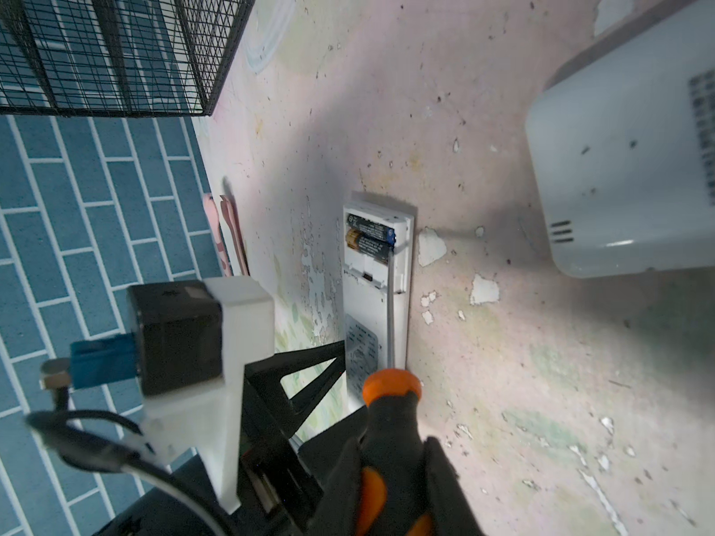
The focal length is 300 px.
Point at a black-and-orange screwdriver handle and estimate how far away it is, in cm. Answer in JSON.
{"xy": [392, 507], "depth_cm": 6.5}
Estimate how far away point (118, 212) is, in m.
0.489
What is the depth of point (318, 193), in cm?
23.1
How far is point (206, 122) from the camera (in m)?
0.430
